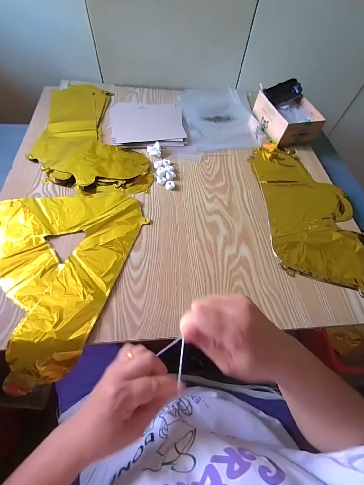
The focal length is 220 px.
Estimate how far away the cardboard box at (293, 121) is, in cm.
66.1
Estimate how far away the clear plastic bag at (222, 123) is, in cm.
67.3
